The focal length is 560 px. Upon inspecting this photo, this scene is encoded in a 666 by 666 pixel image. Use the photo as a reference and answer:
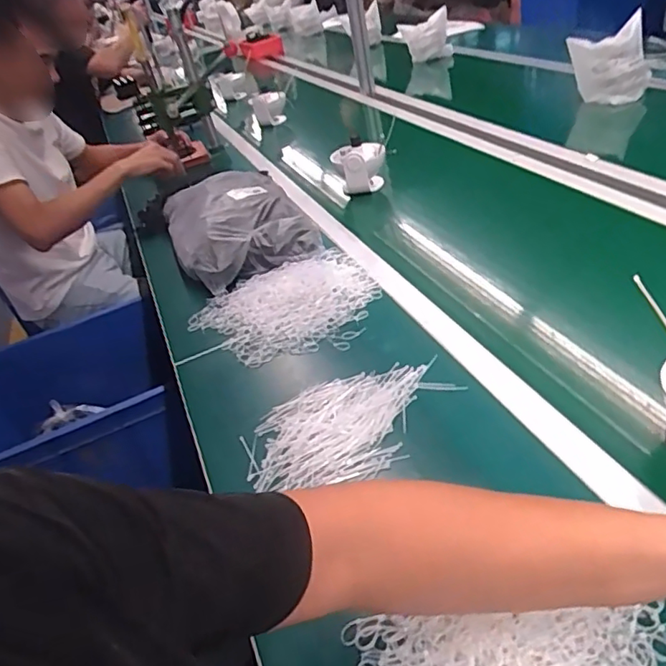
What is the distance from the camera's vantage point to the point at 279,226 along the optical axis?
1.031 m

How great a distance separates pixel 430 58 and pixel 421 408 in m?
1.784

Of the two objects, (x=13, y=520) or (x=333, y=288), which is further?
(x=333, y=288)

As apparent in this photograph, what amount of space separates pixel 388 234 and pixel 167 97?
709 mm

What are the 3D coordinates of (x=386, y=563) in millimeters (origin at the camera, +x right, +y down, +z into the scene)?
(36, 157, 380)

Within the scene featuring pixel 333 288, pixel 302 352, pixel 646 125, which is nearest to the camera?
pixel 302 352

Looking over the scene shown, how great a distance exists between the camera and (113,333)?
4.470 ft

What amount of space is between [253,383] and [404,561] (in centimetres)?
44.1

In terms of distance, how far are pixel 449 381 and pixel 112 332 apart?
37.24 inches

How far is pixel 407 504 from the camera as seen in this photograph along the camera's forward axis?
38.7 centimetres

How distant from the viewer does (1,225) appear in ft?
4.214

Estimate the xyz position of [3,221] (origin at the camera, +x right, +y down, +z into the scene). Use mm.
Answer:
(-741, -250, 1280)

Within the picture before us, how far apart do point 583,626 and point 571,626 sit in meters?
0.011

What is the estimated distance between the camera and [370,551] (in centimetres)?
37.8

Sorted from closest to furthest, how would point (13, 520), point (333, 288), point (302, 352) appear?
1. point (13, 520)
2. point (302, 352)
3. point (333, 288)

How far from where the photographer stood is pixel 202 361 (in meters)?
0.846

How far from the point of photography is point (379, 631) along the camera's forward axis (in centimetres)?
46.7

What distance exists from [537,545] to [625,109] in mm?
1309

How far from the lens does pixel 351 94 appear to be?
1.928m

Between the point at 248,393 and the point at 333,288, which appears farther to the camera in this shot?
the point at 333,288

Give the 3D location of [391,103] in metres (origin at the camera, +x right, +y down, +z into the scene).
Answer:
(0.188, -0.731, 1.805)

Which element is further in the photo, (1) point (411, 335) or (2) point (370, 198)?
(2) point (370, 198)

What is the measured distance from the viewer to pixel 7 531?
0.798ft
